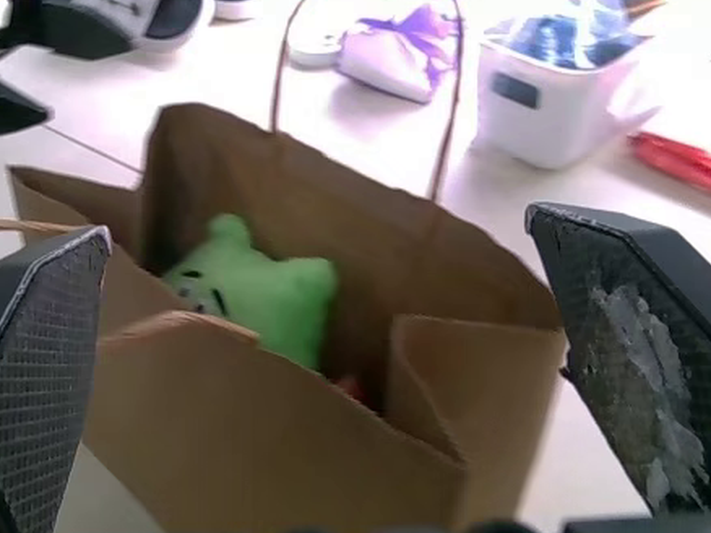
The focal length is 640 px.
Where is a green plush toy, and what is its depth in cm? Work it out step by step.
Pixel: (228, 280)
Opposite edges: (192, 253), (325, 318)
Span in the image = √((325 - 192)² + (318 - 253)²) = 148 px
True span ≈ 6.5 cm
Distance = focal length × true span / span in the image = 640 × 6.5 / 148 = 28.1 cm
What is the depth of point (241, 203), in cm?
30.2
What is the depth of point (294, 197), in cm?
28.5
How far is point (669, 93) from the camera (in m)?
0.491
